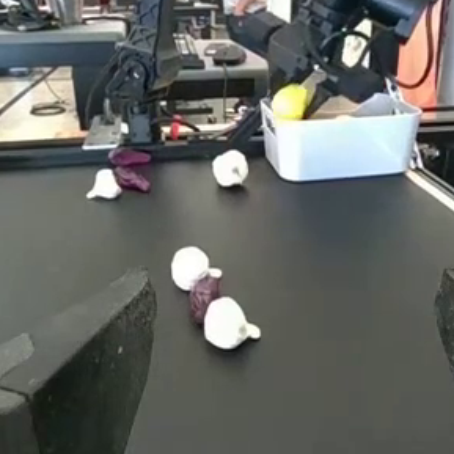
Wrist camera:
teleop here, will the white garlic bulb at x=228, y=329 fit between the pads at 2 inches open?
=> yes
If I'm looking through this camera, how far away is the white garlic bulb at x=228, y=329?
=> Around 0.348 meters.
